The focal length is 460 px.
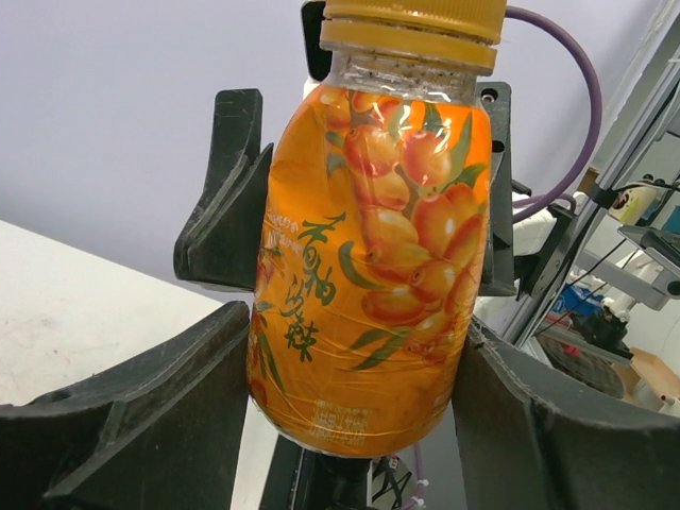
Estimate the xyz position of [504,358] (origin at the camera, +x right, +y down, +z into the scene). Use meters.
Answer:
(0.035, 0.022, 0.095)

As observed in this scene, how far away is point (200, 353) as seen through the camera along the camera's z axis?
100 mm

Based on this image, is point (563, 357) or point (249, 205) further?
point (563, 357)

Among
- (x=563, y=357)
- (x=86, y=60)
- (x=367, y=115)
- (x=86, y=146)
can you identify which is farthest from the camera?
(x=563, y=357)

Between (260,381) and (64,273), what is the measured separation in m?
0.69

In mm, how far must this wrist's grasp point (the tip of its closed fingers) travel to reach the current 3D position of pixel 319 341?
51

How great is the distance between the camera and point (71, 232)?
2.628ft

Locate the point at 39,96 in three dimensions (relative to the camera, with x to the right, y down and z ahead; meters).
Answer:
(-0.456, -0.242, 0.720)

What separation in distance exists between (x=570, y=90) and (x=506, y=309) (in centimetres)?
36.7

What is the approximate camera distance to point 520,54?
2.269 feet

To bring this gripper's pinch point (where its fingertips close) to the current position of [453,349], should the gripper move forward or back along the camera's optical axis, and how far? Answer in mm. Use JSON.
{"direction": "back", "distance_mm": 44}

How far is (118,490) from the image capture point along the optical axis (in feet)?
0.23

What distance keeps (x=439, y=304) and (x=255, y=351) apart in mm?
47

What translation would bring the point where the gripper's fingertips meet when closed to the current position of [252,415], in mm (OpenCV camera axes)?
(-112, 183, 429)

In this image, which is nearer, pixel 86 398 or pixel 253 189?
pixel 86 398

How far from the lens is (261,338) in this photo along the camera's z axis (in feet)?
0.36

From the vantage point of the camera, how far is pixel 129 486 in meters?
0.07

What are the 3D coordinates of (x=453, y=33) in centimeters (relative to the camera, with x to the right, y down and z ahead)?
(2.2, -4.3, 8.8)

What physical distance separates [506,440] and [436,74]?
0.229ft

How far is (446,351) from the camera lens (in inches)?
4.08

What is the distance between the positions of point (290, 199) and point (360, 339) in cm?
3.3

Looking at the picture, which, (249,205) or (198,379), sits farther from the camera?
(249,205)

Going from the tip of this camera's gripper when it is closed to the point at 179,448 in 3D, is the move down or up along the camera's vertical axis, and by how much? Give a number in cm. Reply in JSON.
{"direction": "down", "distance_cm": 1.8}

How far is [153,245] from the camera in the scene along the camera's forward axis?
79.9 cm

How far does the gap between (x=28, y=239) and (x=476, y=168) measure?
2.652ft

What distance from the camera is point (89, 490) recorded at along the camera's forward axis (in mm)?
64

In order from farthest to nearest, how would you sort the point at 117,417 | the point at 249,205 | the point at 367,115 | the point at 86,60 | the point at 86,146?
the point at 86,146
the point at 86,60
the point at 249,205
the point at 367,115
the point at 117,417
